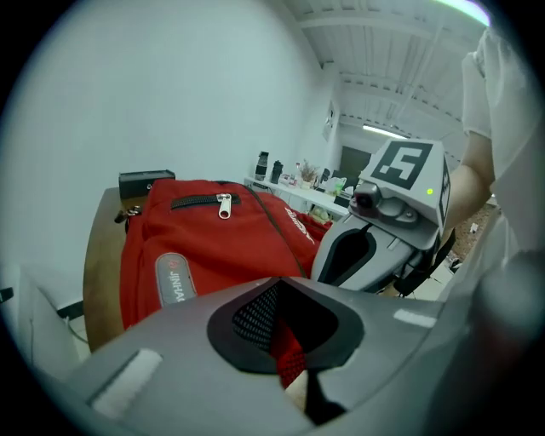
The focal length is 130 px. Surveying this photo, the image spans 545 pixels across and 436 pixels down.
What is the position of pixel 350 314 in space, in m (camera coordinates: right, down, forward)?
(0.038, 0.049, 0.050)

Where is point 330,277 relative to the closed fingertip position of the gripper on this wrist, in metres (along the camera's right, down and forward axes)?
(0.053, 0.011, 0.015)

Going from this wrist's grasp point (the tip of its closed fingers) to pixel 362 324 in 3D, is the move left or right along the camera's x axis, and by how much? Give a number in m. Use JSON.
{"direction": "right", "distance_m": 0.033}

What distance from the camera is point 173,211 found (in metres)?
0.132

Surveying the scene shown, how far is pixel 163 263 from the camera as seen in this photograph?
88mm

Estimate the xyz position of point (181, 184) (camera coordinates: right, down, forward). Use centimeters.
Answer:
(-14.1, -5.0, 16.9)

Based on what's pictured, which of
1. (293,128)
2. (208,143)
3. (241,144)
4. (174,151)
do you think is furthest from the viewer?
(293,128)

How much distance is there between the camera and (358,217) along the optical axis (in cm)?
13.9

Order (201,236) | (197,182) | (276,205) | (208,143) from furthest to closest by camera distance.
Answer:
(208,143)
(276,205)
(197,182)
(201,236)

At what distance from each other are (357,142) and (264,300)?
15.351ft

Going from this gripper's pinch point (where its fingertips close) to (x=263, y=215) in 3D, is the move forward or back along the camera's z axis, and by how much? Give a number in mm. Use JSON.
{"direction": "forward", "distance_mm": 80}

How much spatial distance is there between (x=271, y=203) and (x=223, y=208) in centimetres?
9.1

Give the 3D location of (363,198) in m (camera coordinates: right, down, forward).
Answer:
(0.092, -0.019, 0.117)

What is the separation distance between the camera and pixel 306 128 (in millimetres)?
1595

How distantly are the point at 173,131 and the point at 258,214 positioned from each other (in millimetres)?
743

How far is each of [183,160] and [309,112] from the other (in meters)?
1.791

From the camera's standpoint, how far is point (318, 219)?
6.638 feet

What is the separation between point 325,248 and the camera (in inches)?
5.58

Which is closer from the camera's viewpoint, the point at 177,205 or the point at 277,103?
the point at 177,205

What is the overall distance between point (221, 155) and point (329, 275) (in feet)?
3.137

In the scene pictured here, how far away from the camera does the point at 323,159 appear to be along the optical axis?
2.132m

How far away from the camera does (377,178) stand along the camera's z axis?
106 millimetres

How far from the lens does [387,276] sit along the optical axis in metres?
0.081

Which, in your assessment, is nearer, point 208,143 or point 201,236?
point 201,236

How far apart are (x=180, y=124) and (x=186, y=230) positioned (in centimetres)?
76.5

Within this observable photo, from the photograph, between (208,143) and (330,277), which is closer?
(330,277)

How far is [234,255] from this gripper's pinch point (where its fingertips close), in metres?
0.051
